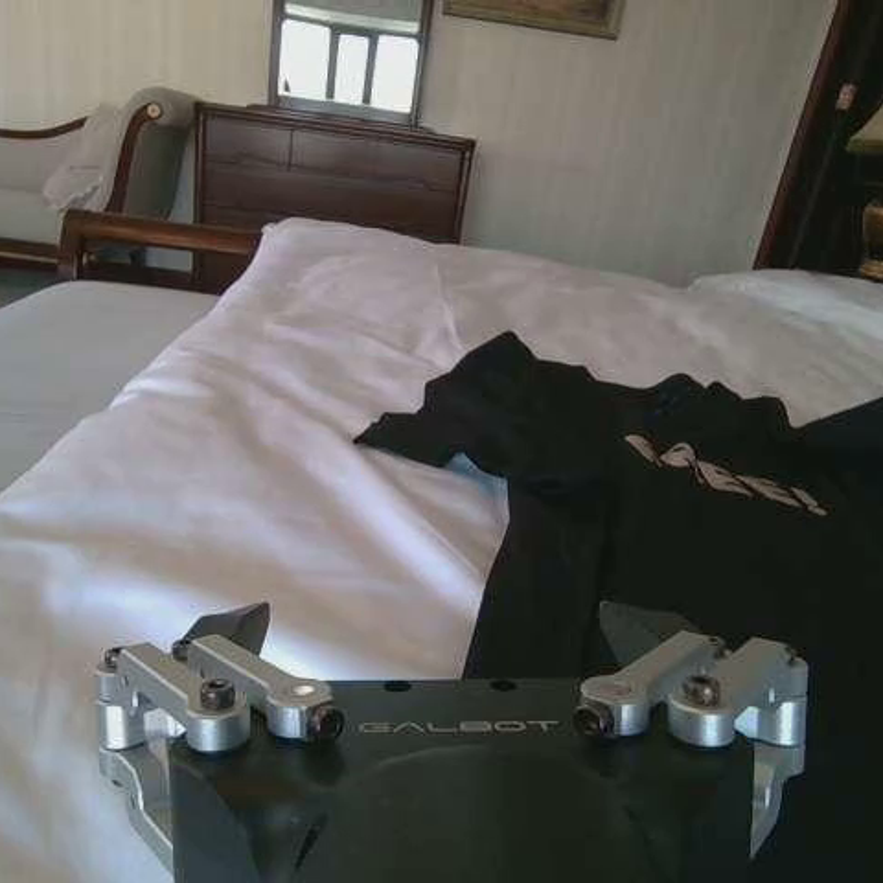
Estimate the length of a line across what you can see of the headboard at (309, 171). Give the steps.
Physical size: about 111.4 cm
Edge pixels: (197, 164), (467, 183)
Size in pixels = sqrt((467 - 197)^2 + (183 - 164)^2) = 271 px
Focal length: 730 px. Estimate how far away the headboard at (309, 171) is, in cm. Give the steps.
Depth = focal length * physical size / size in pixels = 730 * 111.4 / 271 = 300.1 cm
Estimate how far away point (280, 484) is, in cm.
44.5
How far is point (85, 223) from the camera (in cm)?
166.0
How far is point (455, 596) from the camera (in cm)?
36.4
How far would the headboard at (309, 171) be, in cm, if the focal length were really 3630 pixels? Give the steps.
Depth = focal length * physical size / size in pixels = 3630 * 111.4 / 271 = 1492.2 cm
